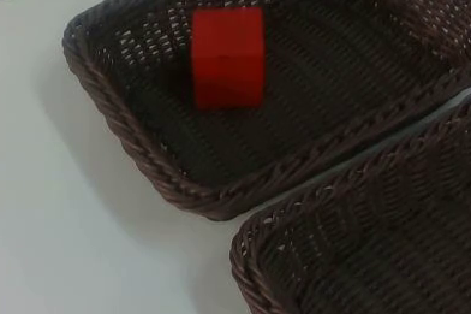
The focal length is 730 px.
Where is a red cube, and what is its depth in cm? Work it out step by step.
Position in the image: (228, 35)
Endpoints: (227, 9), (227, 107)
Size in the image = 107 - 9 = 98 px
Real size ≈ 6.8 cm
Distance from the camera = focal length × real size / size in the image = 730 × 6.8 / 98 = 50.7 cm
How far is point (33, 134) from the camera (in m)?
0.55
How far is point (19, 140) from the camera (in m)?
0.55
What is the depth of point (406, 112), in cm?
46.6
